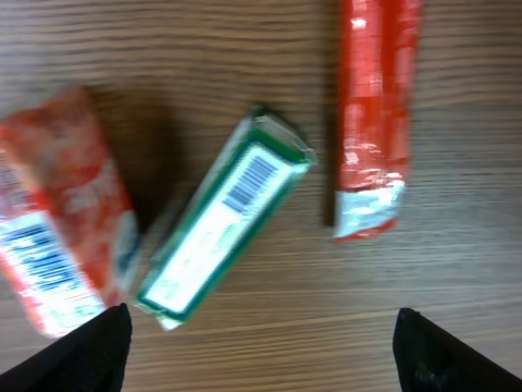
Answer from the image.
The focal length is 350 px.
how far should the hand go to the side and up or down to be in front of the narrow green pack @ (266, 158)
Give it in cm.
0cm to the right, then 3cm up.
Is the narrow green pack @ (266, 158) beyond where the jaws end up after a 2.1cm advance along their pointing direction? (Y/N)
Y.
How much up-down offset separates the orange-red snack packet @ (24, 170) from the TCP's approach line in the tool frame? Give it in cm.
4cm up.
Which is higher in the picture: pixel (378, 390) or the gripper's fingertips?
The gripper's fingertips.
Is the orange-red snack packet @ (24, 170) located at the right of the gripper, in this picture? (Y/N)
N.
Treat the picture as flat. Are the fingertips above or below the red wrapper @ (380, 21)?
Below.
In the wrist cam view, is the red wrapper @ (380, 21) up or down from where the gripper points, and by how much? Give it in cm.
8cm up.
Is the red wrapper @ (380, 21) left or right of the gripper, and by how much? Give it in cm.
4cm to the right.
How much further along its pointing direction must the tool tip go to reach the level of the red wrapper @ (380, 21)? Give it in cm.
6cm.
